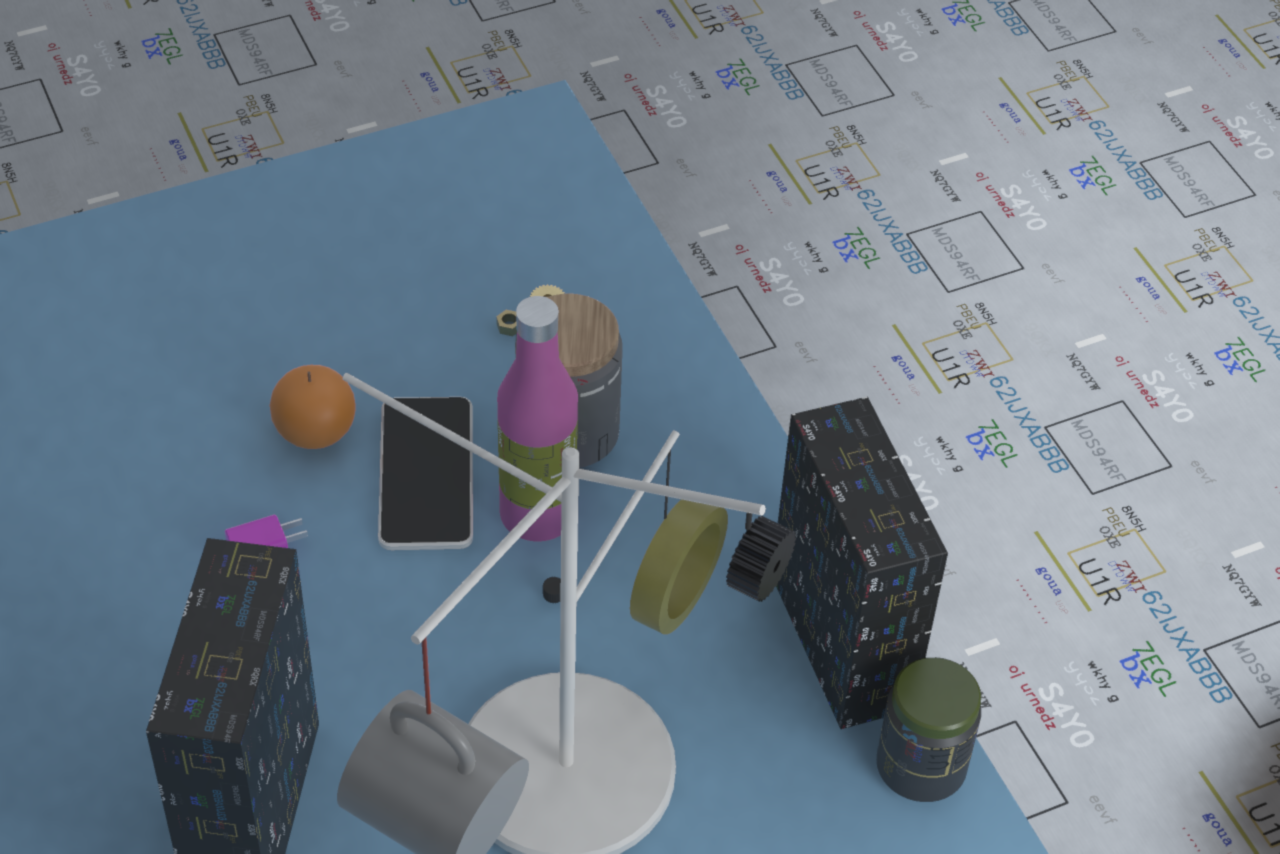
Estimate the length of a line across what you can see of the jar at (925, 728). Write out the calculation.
Physical size ≈ 6.4 cm
Opposite edges: (884, 718), (974, 740)
Size in the image = sqrt((974 - 884)^2 + (740 - 718)^2) = 93 px
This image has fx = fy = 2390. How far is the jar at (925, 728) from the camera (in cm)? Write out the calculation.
Distance from the camera = focal length * physical size / size in the image = 2390 * 6.4 / 93 = 164.5 cm
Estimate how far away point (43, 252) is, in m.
2.043
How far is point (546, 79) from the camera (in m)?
3.502
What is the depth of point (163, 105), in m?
3.441
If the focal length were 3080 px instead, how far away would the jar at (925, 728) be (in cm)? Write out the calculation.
Distance from the camera = focal length * physical size / size in the image = 3080 * 6.4 / 93 = 212.0 cm
